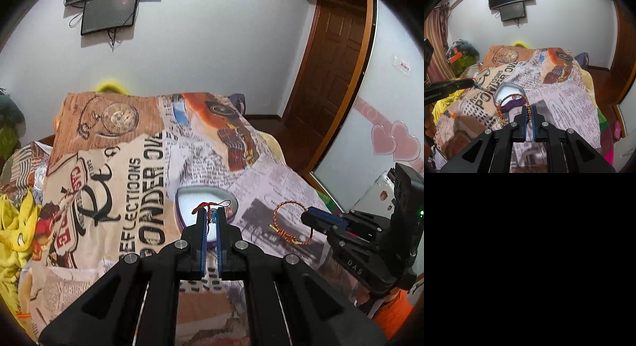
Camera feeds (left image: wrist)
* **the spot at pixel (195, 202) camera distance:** 0.261 meters
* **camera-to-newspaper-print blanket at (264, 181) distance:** 0.347 meters
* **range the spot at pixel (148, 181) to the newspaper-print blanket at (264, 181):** 0.242 meters
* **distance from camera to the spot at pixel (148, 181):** 0.284 meters
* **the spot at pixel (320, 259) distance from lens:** 0.210 meters
